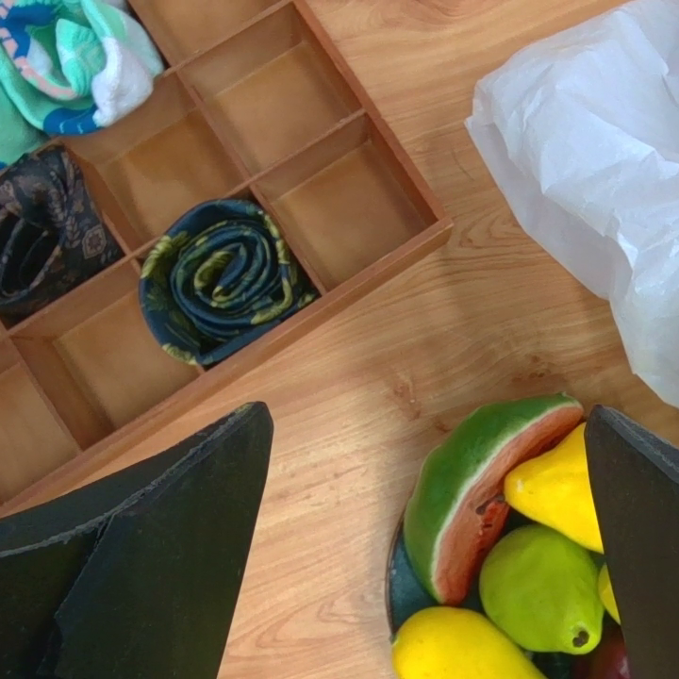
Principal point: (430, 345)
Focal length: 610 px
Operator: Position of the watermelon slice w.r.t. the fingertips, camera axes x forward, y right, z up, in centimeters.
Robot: 19.5, 4.7, -2.9
